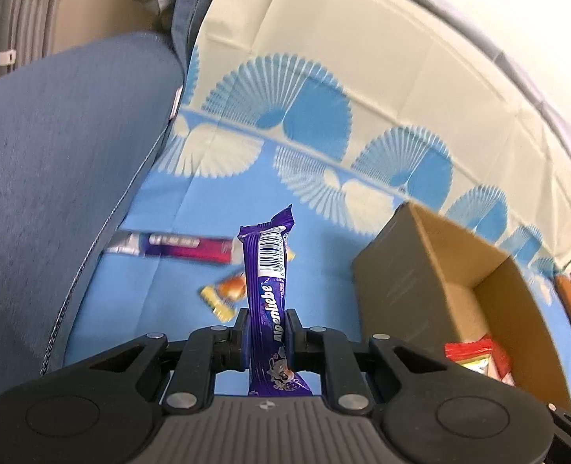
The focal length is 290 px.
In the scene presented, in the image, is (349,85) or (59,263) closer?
(59,263)

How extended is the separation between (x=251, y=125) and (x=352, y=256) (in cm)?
29.4

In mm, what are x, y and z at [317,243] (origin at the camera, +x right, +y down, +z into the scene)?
(47, 17, 429)

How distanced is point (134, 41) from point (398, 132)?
1.695ft

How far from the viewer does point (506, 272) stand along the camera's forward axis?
0.412 meters

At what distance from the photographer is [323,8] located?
1.332 feet

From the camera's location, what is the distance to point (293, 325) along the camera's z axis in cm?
11.6

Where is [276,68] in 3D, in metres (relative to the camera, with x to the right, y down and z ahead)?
(-0.013, -0.289, 0.457)

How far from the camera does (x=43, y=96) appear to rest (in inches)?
6.18

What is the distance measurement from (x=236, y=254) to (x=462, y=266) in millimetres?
374

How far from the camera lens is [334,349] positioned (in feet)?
0.281

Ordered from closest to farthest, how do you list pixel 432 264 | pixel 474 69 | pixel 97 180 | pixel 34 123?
pixel 34 123
pixel 97 180
pixel 432 264
pixel 474 69

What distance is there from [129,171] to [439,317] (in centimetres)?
36.2

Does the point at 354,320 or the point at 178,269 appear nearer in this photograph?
the point at 178,269

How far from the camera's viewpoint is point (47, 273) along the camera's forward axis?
0.149 m

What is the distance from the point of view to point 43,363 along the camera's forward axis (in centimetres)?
14.2

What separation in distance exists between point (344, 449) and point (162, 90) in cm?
42.7

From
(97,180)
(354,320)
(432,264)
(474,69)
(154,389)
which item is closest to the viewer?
(154,389)

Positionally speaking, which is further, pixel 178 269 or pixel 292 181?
pixel 292 181

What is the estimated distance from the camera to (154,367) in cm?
7.4

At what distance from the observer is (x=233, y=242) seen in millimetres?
329

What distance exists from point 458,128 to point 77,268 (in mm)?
724

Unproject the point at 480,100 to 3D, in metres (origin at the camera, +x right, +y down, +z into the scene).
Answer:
(0.458, -0.309, 0.517)
